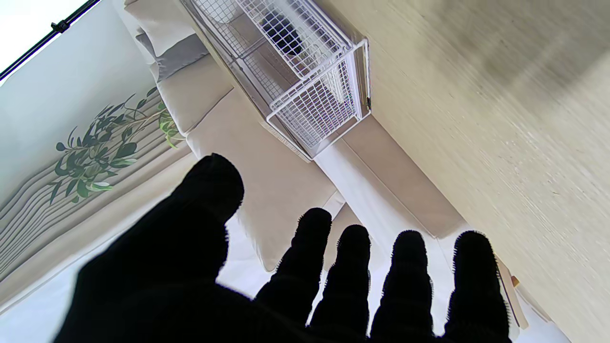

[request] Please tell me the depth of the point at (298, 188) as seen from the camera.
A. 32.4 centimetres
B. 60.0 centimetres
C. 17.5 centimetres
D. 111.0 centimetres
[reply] B
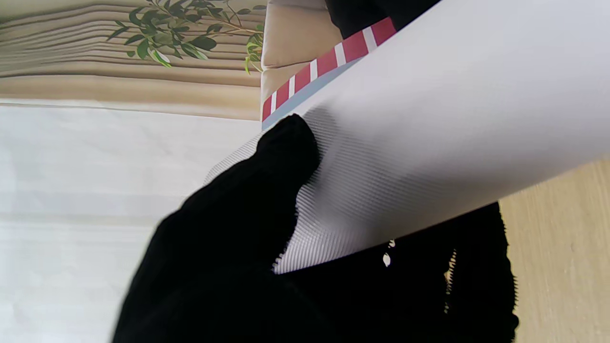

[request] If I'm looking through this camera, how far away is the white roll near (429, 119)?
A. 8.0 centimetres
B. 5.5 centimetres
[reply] A
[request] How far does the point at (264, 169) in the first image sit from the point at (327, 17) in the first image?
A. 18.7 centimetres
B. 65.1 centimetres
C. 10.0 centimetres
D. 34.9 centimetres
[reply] D
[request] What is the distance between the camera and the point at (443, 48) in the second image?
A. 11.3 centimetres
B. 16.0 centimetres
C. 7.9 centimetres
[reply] C
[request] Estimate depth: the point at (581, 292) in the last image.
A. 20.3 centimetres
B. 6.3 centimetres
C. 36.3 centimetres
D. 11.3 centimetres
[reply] A
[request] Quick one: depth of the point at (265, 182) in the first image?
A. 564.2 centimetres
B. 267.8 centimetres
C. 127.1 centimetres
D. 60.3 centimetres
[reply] D
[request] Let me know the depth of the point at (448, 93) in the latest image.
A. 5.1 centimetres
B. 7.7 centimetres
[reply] B
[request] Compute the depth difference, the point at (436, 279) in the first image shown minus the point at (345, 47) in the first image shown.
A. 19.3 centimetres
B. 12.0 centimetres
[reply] A
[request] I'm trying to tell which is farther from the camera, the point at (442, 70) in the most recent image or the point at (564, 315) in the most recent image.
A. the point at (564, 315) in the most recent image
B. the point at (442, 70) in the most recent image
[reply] A
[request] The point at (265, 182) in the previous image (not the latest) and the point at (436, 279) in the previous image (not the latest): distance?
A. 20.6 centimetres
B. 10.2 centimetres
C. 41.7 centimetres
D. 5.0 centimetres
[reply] C
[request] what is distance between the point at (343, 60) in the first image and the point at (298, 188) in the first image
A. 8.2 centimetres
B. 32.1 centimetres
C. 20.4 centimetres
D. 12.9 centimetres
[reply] B
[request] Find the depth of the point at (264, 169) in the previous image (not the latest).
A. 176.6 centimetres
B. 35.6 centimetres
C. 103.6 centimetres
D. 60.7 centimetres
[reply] D
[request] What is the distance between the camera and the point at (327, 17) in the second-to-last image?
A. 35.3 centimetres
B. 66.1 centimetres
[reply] A
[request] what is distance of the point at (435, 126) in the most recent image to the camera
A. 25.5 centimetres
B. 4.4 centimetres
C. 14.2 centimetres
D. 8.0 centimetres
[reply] D
